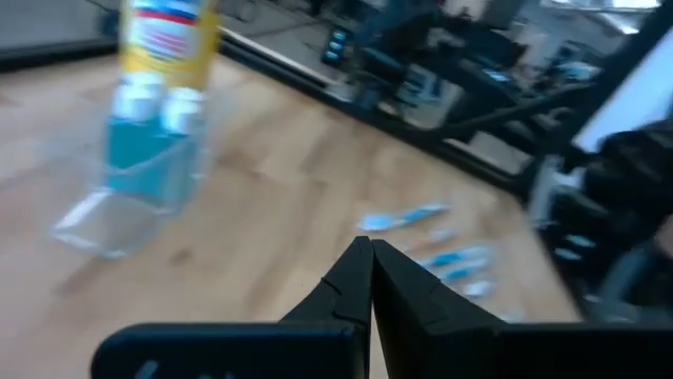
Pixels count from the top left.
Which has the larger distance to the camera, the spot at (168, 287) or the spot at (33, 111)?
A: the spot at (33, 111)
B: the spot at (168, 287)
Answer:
A
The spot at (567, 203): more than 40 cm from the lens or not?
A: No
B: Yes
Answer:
B
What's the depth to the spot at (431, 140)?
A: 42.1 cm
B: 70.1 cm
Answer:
B
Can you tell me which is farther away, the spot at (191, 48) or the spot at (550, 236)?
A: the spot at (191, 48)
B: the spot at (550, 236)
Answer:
B
